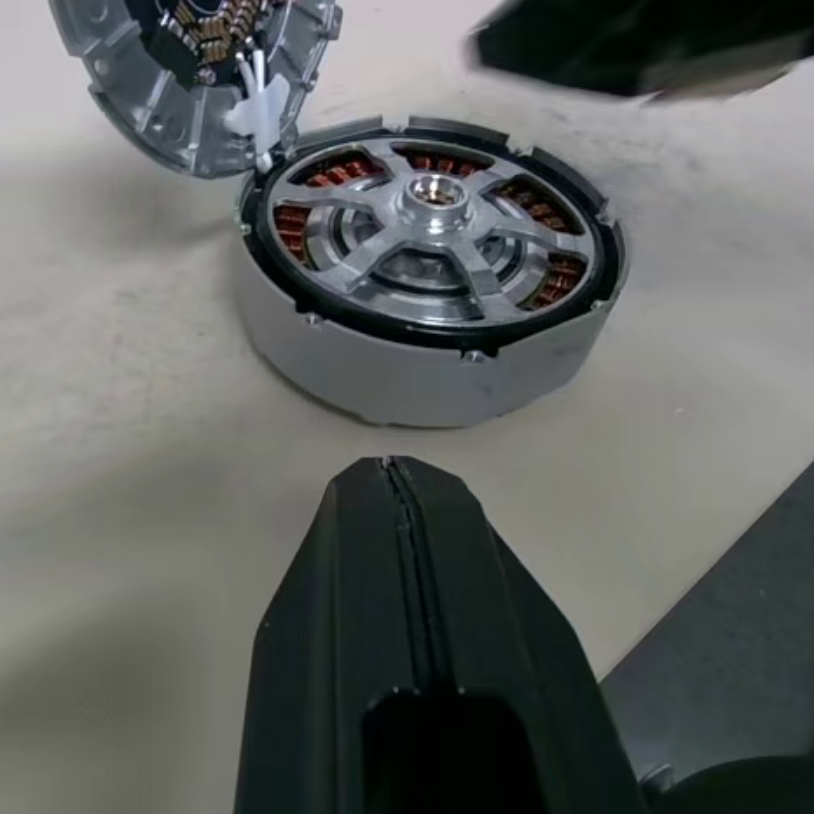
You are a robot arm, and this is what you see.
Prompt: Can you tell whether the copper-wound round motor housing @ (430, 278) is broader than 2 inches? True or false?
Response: true

